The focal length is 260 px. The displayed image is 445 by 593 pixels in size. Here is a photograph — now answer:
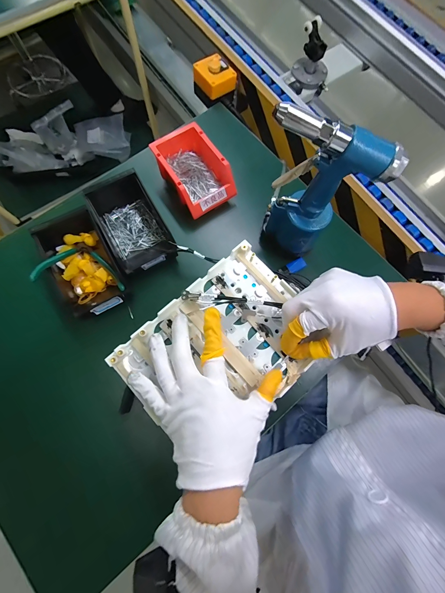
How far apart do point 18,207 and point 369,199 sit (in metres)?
1.563

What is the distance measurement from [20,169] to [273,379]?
1571mm

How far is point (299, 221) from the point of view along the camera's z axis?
422 mm

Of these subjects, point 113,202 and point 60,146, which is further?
point 60,146

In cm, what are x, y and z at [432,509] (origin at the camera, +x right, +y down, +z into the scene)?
(20.0, 20.3, 24.6)

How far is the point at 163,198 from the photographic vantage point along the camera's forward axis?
551 mm

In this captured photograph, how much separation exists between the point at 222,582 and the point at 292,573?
0.131 meters

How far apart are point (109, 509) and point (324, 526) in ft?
1.501

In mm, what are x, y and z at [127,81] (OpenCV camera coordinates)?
(-576, -1307, 1572)

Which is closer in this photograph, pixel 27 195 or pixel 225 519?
pixel 225 519

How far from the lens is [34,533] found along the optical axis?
16.83 inches

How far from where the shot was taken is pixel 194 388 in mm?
261

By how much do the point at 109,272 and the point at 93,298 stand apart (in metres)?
0.058

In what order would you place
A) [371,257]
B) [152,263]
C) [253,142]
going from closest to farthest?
[152,263] < [371,257] < [253,142]

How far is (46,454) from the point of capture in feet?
1.657

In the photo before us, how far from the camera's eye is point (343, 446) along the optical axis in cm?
33.5

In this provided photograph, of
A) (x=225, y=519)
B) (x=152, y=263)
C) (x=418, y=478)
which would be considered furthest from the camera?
(x=152, y=263)

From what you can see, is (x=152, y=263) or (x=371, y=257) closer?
(x=152, y=263)

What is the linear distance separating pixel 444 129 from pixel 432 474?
93.5cm

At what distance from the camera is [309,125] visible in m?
0.285

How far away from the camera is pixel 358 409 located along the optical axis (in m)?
0.421

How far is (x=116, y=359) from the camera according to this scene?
0.315m

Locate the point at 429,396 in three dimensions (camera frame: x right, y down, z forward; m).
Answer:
(0.646, 0.313, 0.809)
